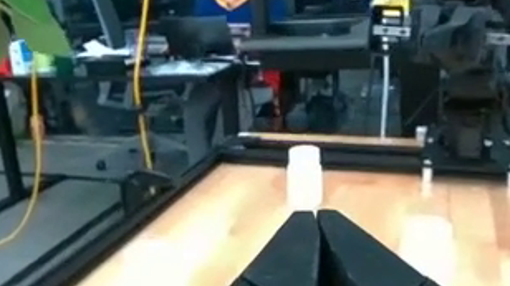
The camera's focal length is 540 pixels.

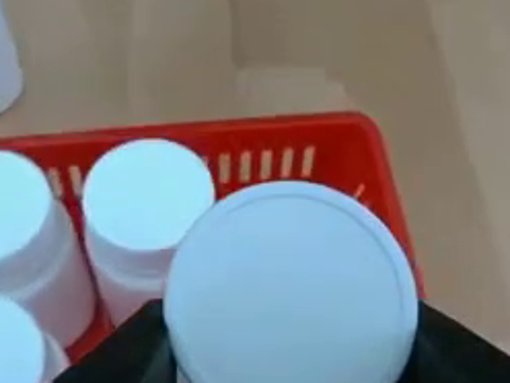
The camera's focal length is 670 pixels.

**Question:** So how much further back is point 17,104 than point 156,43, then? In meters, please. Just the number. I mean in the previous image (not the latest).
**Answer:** 0.69

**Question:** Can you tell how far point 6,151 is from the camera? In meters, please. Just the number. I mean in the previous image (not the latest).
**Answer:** 2.71

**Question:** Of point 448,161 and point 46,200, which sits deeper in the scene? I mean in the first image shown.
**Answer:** point 46,200

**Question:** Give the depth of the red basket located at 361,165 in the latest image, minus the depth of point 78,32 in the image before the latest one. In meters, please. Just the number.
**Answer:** -2.57

